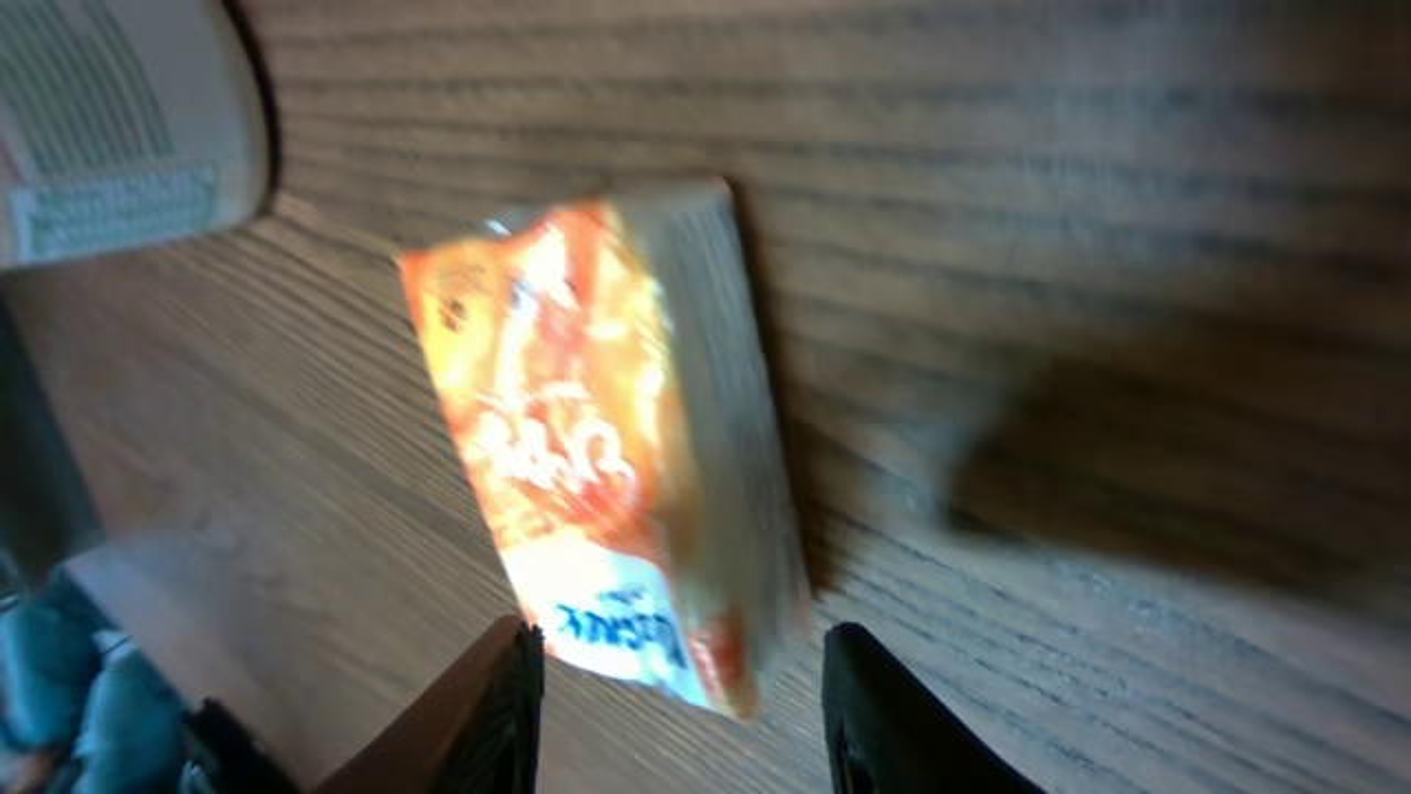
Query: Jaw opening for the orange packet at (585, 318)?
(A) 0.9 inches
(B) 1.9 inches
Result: B
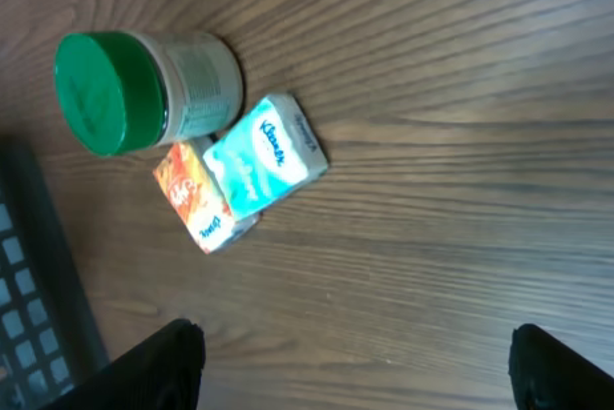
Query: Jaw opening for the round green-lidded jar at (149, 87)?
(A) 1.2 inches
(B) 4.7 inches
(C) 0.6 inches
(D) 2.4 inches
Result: D
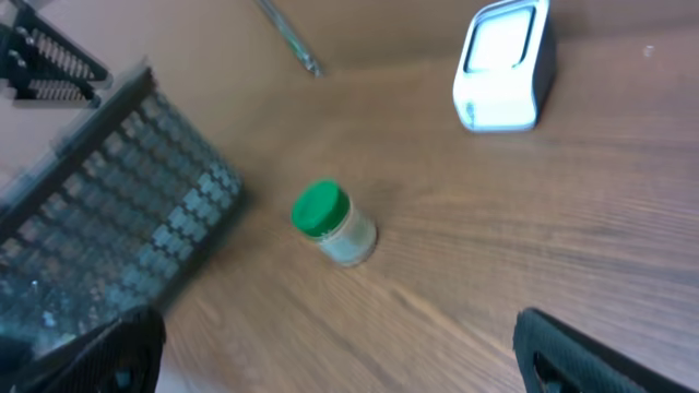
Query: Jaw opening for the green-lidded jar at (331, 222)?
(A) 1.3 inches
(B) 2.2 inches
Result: B
